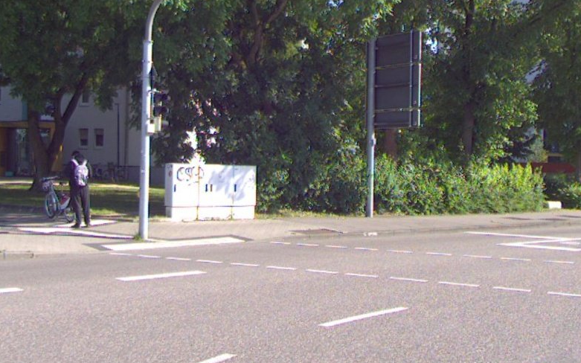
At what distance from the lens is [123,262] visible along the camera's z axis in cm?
1126

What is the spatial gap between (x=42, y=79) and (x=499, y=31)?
1726cm

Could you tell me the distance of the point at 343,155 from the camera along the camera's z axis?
23474 millimetres

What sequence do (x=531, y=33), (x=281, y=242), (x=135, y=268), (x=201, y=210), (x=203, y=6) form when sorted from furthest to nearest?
(x=531, y=33)
(x=201, y=210)
(x=203, y=6)
(x=281, y=242)
(x=135, y=268)

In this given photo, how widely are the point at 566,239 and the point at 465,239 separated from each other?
2148 millimetres

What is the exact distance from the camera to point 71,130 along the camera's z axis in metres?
45.9

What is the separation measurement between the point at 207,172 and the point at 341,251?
751cm

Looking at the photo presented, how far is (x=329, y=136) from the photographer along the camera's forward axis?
76.7 feet

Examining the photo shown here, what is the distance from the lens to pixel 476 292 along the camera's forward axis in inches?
347

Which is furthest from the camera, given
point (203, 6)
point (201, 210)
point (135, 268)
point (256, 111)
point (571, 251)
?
point (256, 111)

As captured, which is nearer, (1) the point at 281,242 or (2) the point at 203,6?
(1) the point at 281,242

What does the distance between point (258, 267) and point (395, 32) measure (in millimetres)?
13805

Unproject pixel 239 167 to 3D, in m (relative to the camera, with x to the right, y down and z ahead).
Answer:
(-1.43, -0.38, 20.46)

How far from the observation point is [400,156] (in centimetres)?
2579

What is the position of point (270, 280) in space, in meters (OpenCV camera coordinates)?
(-0.28, 1.22, 9.43)

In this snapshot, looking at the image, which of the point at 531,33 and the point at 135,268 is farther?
the point at 531,33

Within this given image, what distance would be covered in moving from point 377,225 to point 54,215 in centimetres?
817

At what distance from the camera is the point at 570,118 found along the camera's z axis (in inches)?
1386

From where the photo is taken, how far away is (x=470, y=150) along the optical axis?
30610mm

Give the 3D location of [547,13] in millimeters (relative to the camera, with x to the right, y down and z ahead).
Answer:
(10251, -6496, 30096)

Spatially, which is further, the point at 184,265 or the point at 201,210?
the point at 201,210

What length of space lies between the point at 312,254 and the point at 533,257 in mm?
3641

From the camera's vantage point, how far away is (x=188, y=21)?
17.6 metres
